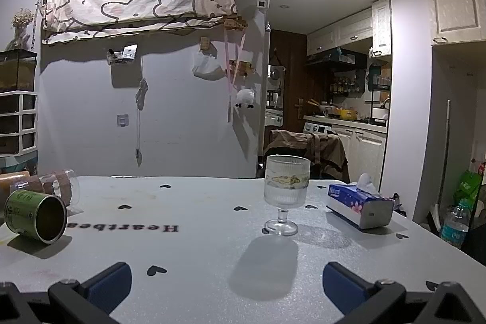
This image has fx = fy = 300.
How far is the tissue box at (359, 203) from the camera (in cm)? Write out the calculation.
Real span: about 6.0 cm
Edges: (352, 222), (364, 191)
Span in the image = sqrt((364 - 352)^2 + (222 - 191)^2) = 33 px
Depth = focal length * real span / span in the image = 300 * 6.0 / 33 = 54.5 cm
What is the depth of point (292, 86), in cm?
346.3
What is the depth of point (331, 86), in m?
3.50
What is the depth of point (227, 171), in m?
1.46
